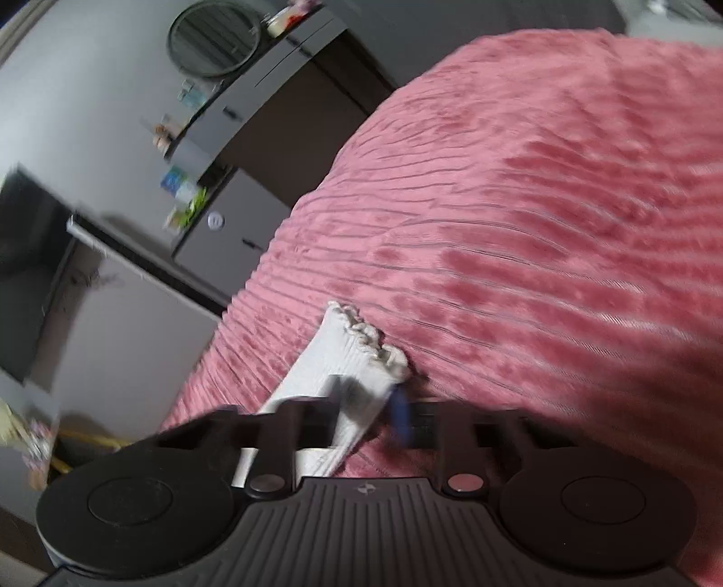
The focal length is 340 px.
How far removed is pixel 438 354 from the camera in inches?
5.23

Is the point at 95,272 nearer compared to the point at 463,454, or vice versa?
the point at 463,454

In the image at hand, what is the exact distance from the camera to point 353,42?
1.03 m

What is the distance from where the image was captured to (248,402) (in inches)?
9.06

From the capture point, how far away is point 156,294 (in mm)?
1452

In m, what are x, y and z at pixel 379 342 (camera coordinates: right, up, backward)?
(0.006, -0.017, -0.156)

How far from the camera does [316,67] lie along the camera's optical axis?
4.233ft

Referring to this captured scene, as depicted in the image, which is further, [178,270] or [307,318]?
[178,270]

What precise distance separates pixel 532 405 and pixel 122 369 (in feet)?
6.38

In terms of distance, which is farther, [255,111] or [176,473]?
[255,111]

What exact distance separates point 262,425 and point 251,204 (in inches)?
45.65

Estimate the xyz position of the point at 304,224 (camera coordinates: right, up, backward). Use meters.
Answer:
(-0.055, 0.073, -0.286)

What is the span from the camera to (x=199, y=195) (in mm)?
1133

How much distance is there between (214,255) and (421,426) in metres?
1.18

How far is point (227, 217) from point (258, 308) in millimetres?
940

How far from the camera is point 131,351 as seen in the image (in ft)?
4.76

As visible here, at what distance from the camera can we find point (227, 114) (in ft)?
3.08

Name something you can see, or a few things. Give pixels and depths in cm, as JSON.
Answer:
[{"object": "grey cabinet", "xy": [226, 235], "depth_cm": 109.9}]
